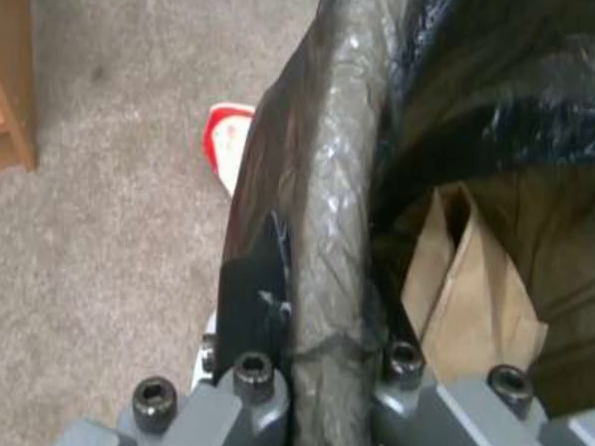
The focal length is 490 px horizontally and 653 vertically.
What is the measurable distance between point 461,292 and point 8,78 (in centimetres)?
53.5

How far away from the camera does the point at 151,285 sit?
0.54 meters

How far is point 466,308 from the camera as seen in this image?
0.903ft

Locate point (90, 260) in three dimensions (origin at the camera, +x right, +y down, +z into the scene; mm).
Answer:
(-242, 33, 545)

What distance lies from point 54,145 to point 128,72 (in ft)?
0.45

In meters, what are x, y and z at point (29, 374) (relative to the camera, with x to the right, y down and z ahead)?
(-0.281, 0.120, 0.476)

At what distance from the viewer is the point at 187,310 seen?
1.729 ft

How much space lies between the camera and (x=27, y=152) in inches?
22.85

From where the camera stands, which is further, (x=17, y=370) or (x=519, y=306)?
(x=17, y=370)

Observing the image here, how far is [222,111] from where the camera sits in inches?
24.42

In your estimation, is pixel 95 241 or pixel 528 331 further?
pixel 95 241

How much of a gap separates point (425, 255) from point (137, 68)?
542 millimetres

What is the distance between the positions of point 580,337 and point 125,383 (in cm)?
39.2

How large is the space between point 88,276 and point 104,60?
0.941 ft

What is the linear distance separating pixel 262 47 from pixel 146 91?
0.18 meters

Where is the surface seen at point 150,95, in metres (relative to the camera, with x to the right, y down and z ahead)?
(-0.207, -0.135, 0.674)

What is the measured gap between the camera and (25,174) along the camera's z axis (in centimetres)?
59.4

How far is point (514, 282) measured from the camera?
0.957ft

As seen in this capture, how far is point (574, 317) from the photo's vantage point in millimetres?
282

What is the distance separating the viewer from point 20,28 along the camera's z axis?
65.6cm

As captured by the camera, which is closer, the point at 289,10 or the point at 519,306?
the point at 519,306

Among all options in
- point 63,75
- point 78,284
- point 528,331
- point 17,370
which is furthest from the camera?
point 63,75

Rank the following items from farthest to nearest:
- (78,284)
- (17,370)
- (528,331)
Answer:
(78,284) → (17,370) → (528,331)
